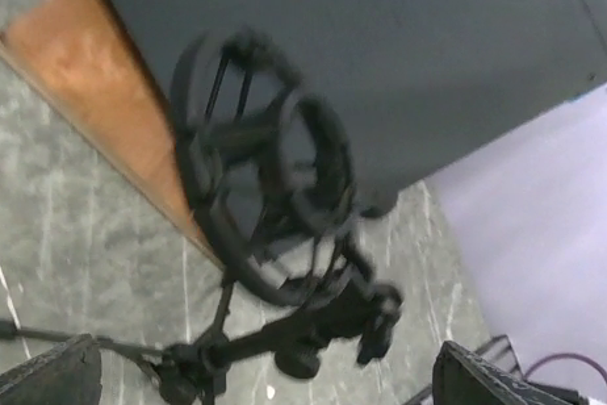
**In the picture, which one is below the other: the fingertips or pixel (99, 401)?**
In the picture, pixel (99, 401) is below the fingertips.

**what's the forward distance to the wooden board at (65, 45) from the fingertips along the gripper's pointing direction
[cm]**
Looks like 28.8 cm.

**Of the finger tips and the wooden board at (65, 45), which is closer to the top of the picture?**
The wooden board at (65, 45) is closer to the top edge than the finger tips.

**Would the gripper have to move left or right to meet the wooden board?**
The answer is left.

